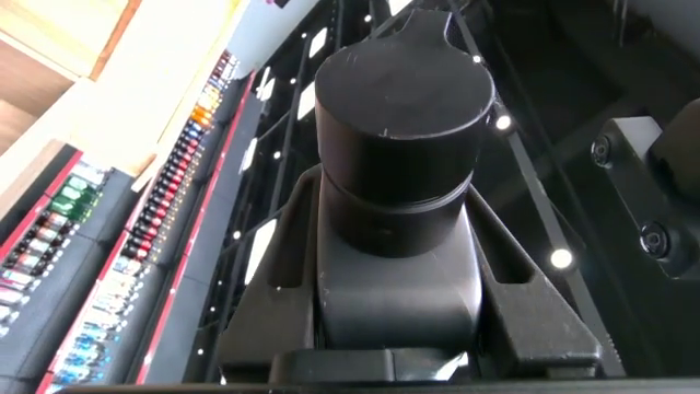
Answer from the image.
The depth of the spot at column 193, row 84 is 89.7 centimeters.
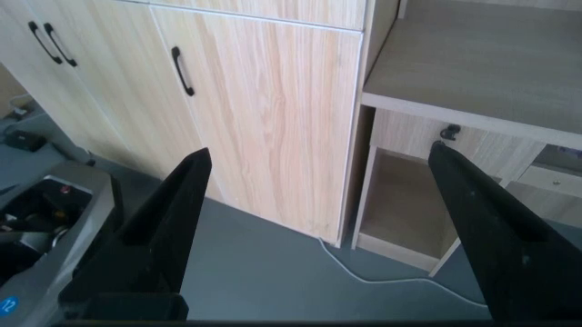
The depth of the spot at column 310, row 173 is 74.4 centimeters.
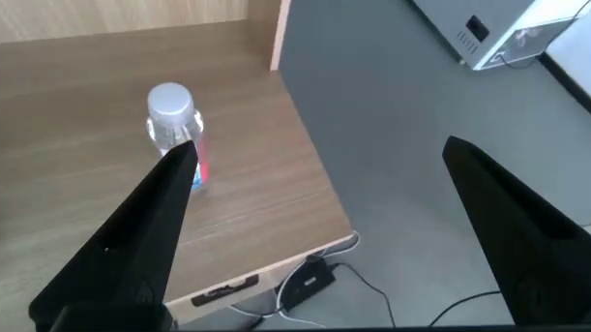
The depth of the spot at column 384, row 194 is 138.8 centimeters.
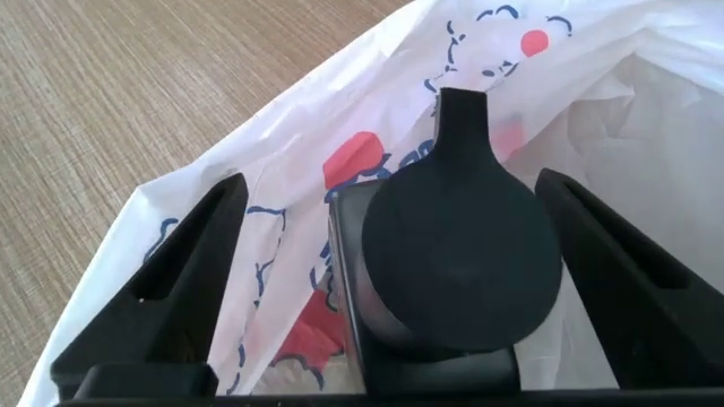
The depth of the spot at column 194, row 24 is 24.8 centimeters.
